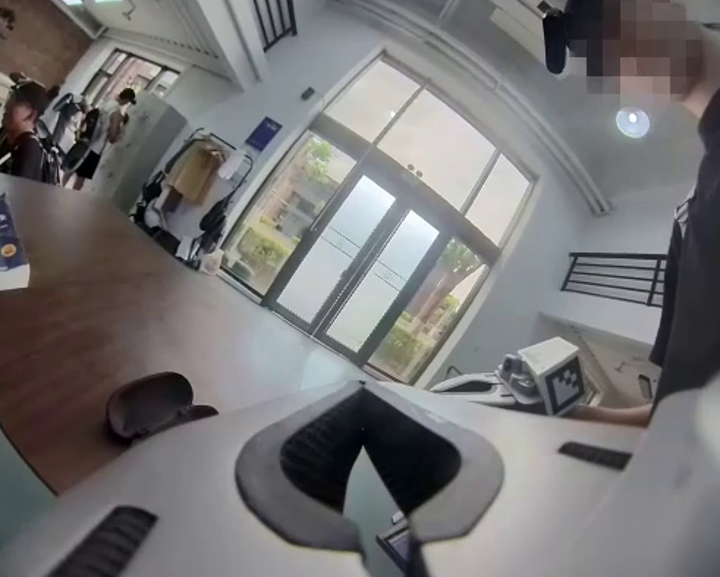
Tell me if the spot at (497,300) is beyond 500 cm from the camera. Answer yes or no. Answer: no
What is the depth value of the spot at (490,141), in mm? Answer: Around 2967 mm.
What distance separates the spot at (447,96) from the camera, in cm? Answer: Roughly 267.6 cm.
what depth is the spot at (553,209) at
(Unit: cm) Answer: Estimated at 292.7 cm.
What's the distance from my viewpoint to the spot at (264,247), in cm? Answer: Roughly 289.2 cm.
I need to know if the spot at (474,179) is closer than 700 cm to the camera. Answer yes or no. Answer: yes
